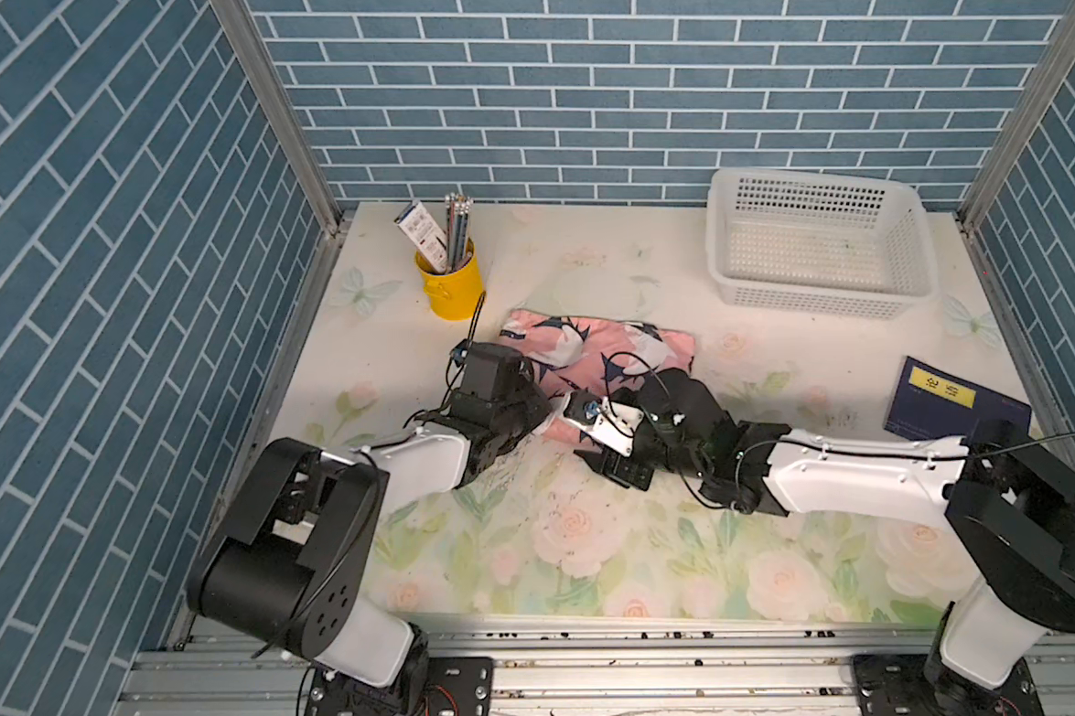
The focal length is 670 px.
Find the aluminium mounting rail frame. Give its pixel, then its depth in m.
(610, 685), 0.766 m
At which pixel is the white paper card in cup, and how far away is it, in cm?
(413, 219), 98.4 cm
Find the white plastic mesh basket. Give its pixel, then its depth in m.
(805, 244), 1.190 m
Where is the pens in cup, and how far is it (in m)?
(456, 209), 0.996 m
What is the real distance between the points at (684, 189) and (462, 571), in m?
0.72
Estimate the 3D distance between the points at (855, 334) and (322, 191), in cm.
94.8
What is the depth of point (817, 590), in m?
0.83
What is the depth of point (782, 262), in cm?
116.0
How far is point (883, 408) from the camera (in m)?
0.98
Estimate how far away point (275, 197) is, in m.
1.09
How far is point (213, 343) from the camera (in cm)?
91.2
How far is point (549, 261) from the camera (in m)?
1.17
